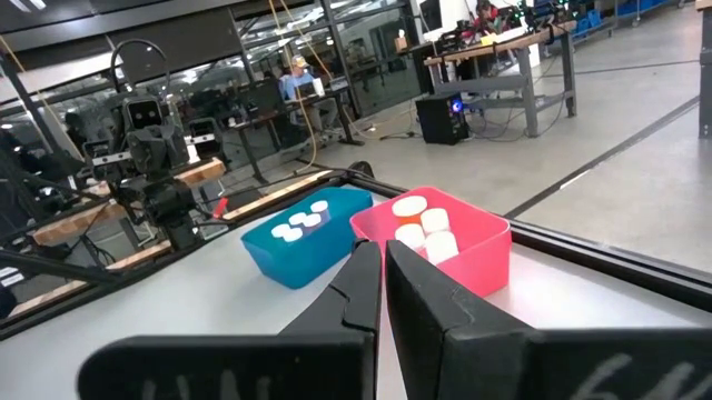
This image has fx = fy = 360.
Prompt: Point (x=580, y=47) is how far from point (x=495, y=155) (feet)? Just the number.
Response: 12.2

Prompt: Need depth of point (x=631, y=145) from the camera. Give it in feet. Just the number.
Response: 7.5

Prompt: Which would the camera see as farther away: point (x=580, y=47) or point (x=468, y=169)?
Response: point (x=580, y=47)

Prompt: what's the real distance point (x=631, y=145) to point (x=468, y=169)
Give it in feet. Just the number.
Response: 3.3

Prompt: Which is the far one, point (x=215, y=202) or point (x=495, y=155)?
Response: point (x=495, y=155)

